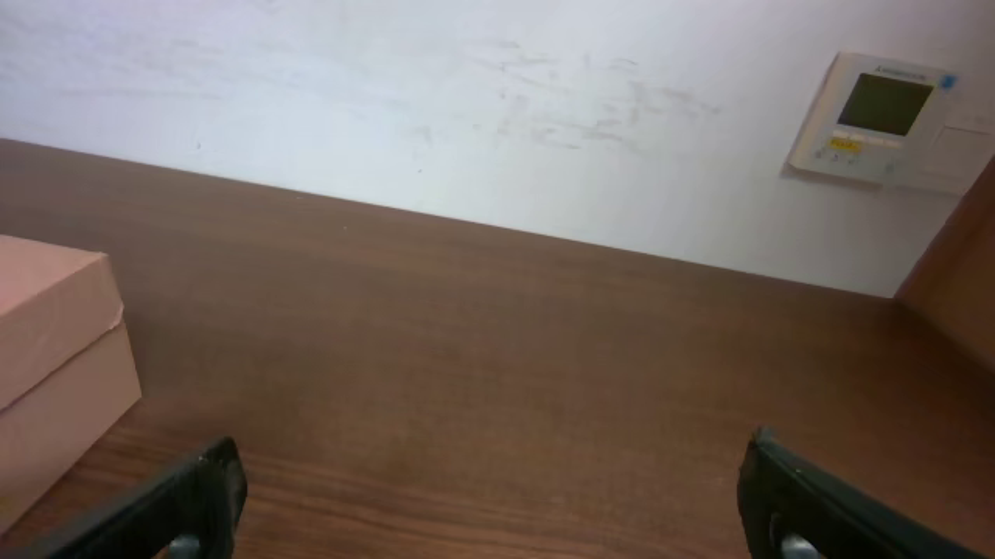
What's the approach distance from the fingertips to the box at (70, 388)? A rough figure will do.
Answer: The box at (70, 388): 127 mm.
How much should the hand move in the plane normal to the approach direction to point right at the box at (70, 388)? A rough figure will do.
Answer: The gripper should go 208 mm left and 80 mm down.
